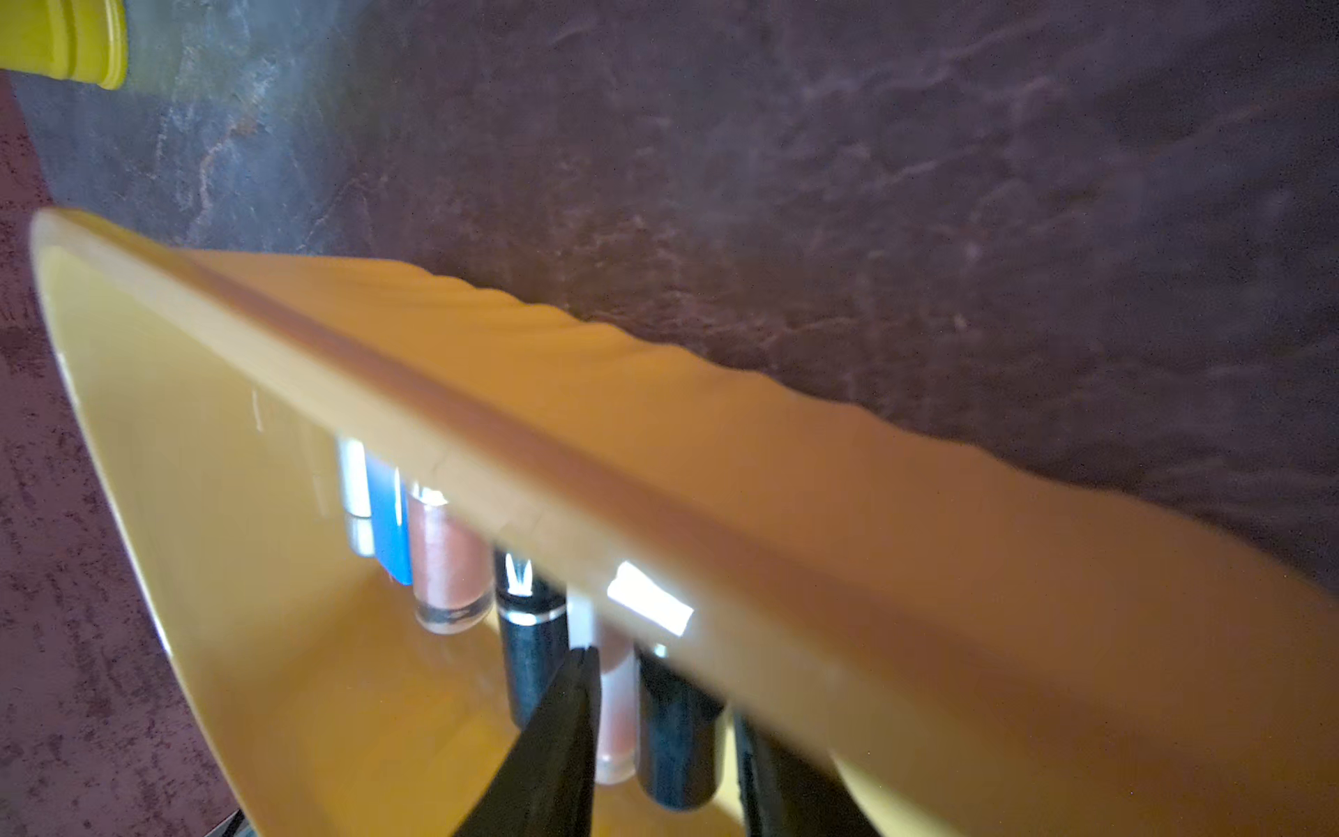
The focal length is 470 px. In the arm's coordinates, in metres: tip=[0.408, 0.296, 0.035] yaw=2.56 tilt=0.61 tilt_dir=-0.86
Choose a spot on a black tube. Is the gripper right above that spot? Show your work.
Black tube: at (541, 626)
Where the gripper would land: (663, 676)
Offset right in the picture: about -0.028 m
Offset up in the picture: about 0.002 m
Picture right, in the arm's axes = (cos(yaw), sin(yaw)) = (cos(2.56), sin(2.56)) = (-0.836, 0.549)
Picture up, in the arm's axes = (-sin(yaw), cos(yaw)) = (-0.549, -0.836)
Move = offset right * picture right + offset up * picture up = -0.028 * (-0.836, 0.549) + 0.002 * (-0.549, -0.836) = (0.022, -0.017) m
New position = tip + move = (0.408, 0.296) + (0.022, -0.017) = (0.430, 0.279) m
Length of the move = sqrt(0.022^2 + (-0.017)^2) = 0.028 m
Lined up (within 0.02 m)? 0.028 >= 0.02, so no
